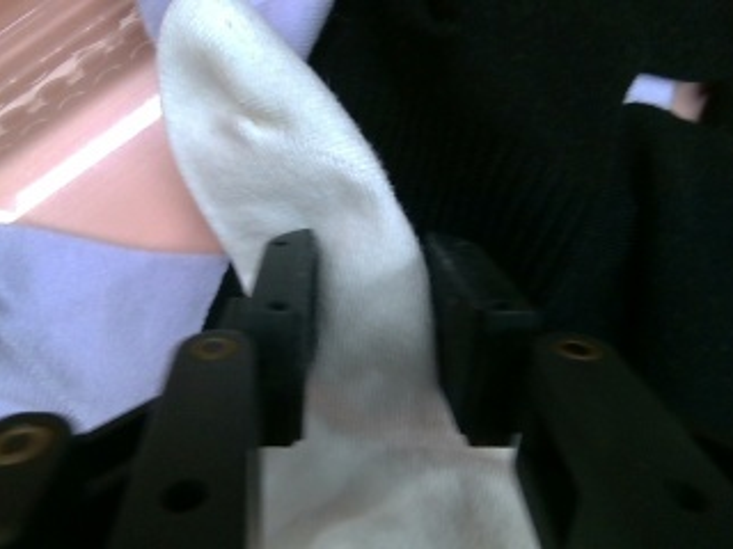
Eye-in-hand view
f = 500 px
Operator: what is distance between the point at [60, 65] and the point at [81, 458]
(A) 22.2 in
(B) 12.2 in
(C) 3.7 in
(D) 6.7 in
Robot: C
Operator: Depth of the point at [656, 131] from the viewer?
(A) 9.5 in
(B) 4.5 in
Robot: B
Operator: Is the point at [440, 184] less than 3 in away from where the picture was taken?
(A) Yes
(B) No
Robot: B
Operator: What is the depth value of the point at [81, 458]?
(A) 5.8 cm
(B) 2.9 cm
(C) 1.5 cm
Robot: A
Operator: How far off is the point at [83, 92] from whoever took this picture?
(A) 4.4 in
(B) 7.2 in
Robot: A
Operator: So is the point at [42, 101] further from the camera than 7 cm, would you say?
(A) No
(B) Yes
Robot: B
